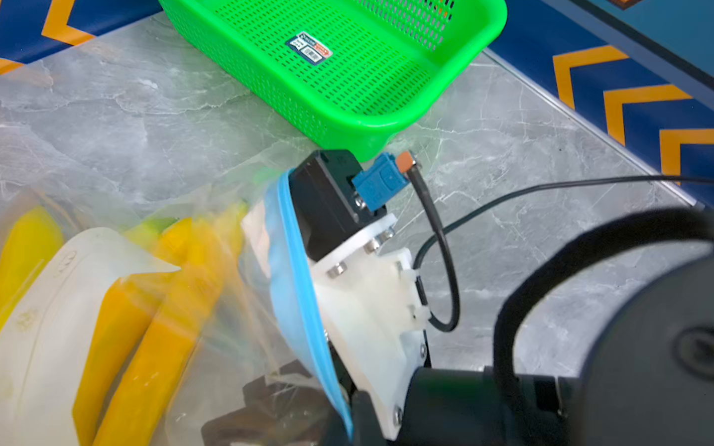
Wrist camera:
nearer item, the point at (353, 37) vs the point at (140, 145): The point at (140, 145).
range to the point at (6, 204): 11.5 inches.
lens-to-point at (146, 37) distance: 15.8 inches.
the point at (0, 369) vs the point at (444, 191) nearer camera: The point at (0, 369).
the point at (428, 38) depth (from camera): 16.9 inches.
